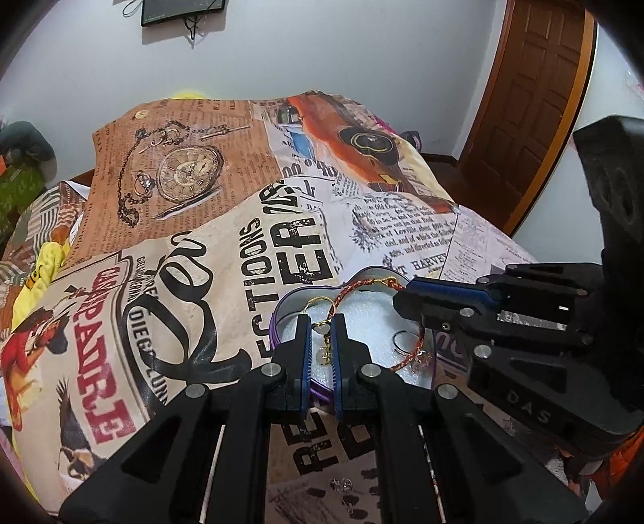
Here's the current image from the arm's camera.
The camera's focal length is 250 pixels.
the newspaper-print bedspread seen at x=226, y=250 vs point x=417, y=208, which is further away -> point x=417, y=208
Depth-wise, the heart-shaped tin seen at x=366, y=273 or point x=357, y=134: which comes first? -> the heart-shaped tin seen at x=366, y=273
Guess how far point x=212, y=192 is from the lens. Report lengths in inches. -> 14.0 inches
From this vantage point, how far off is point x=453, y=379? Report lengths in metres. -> 0.141 metres
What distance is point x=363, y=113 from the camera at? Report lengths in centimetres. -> 60.3 centimetres
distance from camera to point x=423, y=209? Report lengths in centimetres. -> 27.1 centimetres
